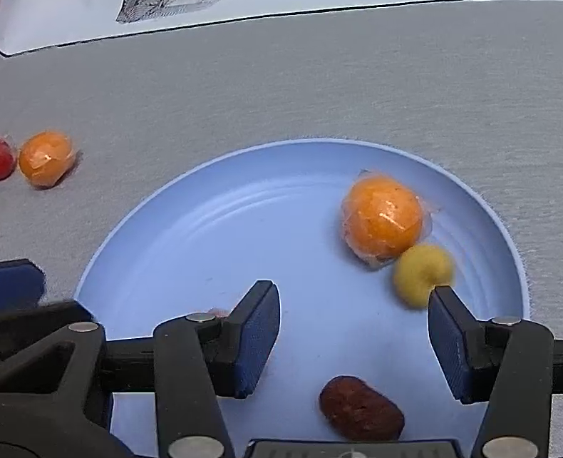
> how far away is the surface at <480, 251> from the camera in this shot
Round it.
Roughly 23 cm.
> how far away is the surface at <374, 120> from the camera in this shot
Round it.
Roughly 33 cm.
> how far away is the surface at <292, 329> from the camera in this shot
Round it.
Roughly 24 cm.
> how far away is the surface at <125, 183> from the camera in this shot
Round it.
Roughly 34 cm.
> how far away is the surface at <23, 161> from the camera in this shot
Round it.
Roughly 34 cm.
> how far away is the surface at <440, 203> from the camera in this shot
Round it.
Roughly 25 cm.
